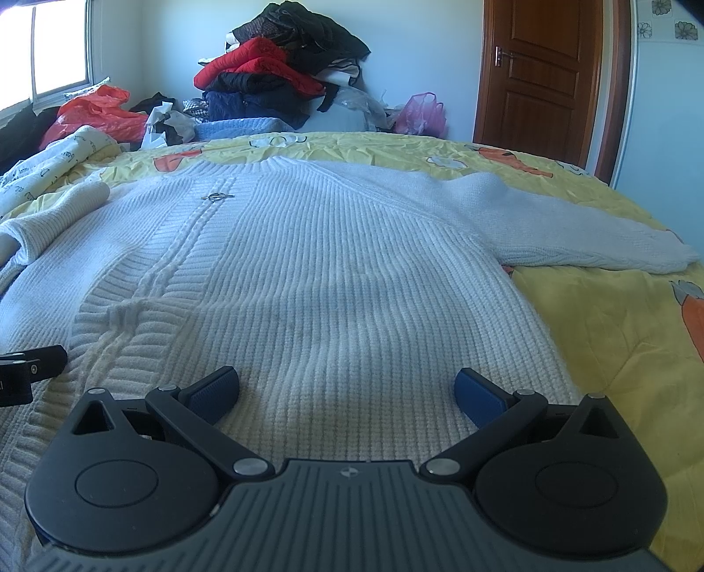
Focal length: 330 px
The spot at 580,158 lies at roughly 172.3 centimetres from the camera.
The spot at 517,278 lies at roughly 20.0 centimetres from the camera.
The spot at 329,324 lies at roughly 16.5 centimetres from the camera.
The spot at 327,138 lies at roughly 52.6 centimetres from the camera.
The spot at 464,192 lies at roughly 29.5 centimetres from the camera.
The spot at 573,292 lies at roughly 18.6 centimetres from the camera.
